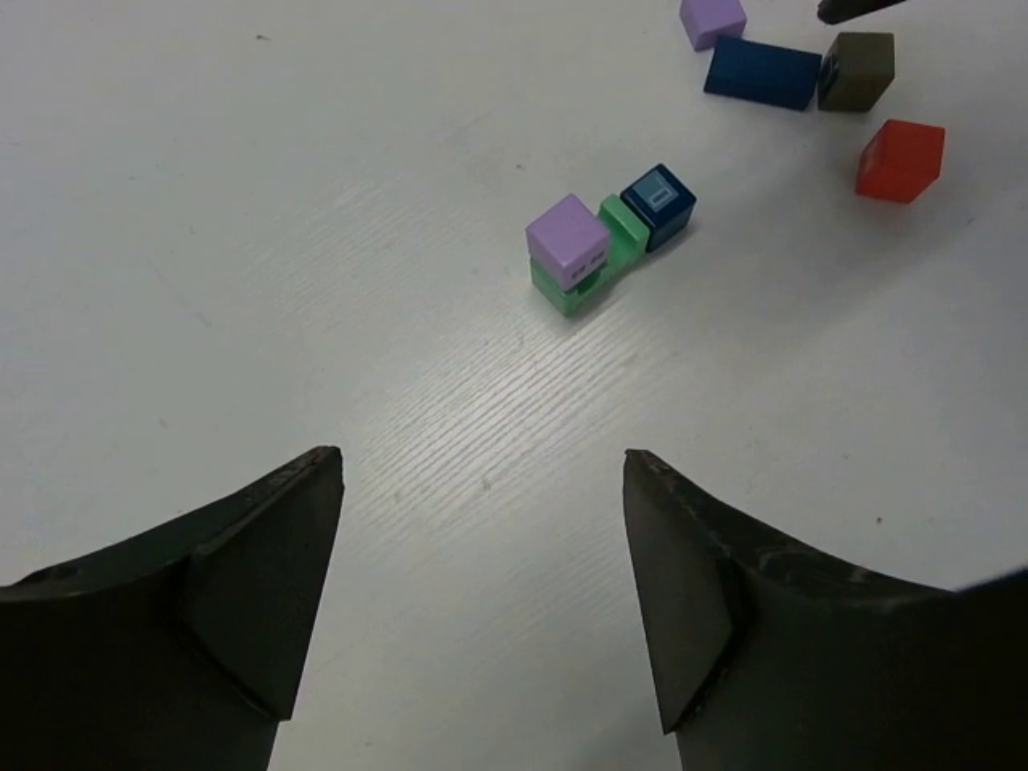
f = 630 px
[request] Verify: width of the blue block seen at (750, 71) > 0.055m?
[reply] no
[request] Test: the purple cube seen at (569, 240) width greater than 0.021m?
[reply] yes
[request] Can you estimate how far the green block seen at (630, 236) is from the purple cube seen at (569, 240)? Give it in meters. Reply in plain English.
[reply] Around 0.049m, point to point.
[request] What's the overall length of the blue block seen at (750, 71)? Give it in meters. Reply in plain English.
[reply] I'd say 0.058m.
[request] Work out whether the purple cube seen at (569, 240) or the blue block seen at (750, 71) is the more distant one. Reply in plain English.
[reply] It's the blue block.
